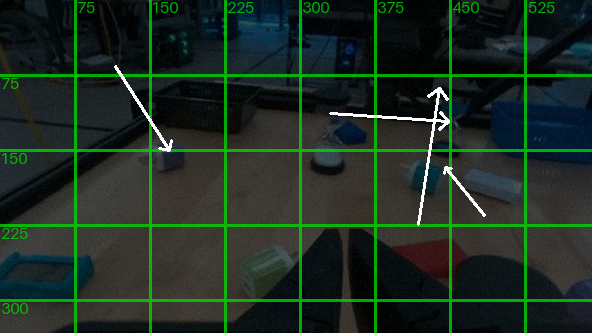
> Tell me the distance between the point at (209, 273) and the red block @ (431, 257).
That's roughly 18.5 centimetres.
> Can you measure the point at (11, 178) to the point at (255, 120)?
198.1 centimetres
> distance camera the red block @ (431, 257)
It's roughly 31.0 centimetres from the lens.
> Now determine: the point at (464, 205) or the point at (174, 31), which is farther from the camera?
The point at (174, 31) lies farther out.
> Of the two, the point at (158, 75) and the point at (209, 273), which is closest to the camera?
The point at (209, 273).
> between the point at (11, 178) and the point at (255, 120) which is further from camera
It's the point at (11, 178).
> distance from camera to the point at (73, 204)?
Roughly 39.6 centimetres.
